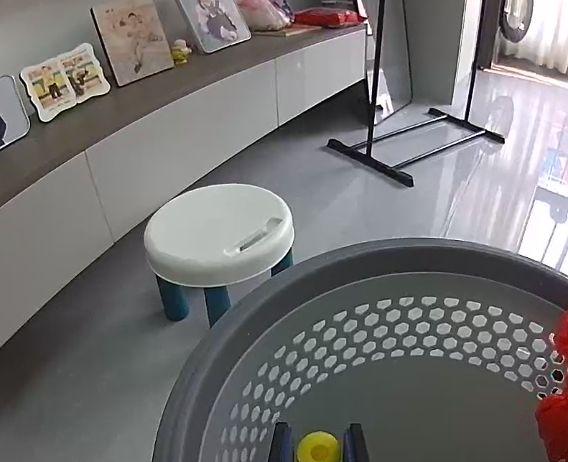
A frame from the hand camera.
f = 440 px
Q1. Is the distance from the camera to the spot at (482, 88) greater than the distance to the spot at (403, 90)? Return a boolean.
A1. True

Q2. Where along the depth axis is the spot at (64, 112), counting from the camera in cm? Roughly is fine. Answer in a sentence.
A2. Measured from the camera, the spot at (64, 112) is 75 cm away.

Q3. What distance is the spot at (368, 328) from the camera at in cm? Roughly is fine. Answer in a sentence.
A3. The photo places the spot at (368, 328) at a depth of 26 cm.

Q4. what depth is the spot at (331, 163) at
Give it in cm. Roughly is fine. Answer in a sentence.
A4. Relative to the camera, the spot at (331, 163) sits at a depth of 134 cm.

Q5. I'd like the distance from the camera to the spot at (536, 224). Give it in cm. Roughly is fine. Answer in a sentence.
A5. The distance between the lens and the spot at (536, 224) is 110 cm.

